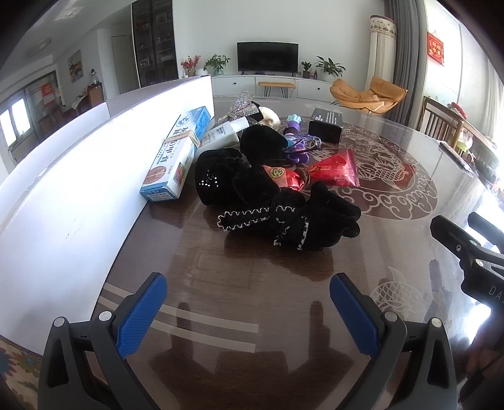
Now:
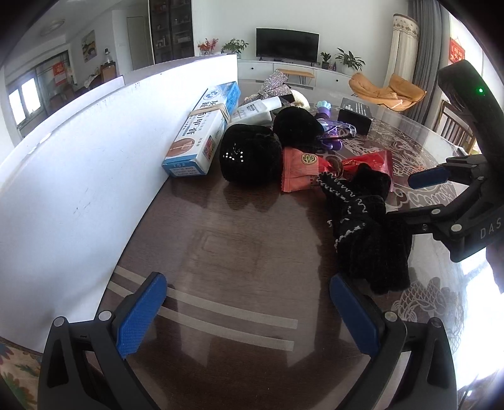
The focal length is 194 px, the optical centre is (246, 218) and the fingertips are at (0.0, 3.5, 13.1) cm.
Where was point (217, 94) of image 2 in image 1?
[188, 120]
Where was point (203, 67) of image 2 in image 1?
[177, 93]
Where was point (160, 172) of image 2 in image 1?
[139, 198]
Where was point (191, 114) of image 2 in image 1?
[165, 141]
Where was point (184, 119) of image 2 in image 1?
[159, 146]
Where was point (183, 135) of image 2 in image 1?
[157, 163]
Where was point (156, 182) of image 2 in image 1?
[136, 207]
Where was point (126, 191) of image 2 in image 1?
[109, 218]
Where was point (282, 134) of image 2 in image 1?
[249, 153]
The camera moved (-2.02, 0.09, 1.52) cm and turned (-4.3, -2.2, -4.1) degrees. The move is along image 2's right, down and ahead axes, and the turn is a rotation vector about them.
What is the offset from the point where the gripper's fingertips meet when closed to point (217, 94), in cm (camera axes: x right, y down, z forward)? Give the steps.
Same point in image 1: (188, 120)
Lens distortion: too large to triangulate
Depth: about 17.8 cm
Right of the camera: about -3.2 cm
Down from the camera: about -13.5 cm
Offset = (right, down, depth) - fingertips = (-3.2, -13.5, 17.8) - (0.0, 3.5, 13.1) = (-3.2, -17.0, 4.7) cm
Would closing now pinch that exact spot? no
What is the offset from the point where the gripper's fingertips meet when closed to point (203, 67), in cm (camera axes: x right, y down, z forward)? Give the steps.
Same point in image 1: (177, 93)
Lens distortion: too large to triangulate
Depth: about 16.3 cm
Right of the camera: about -4.8 cm
Down from the camera: about -16.7 cm
Offset = (right, down, depth) - fingertips = (-4.8, -16.7, 16.3) - (0.0, 3.5, 13.1) = (-4.8, -20.2, 3.2) cm
Would closing now pinch that exact spot? no
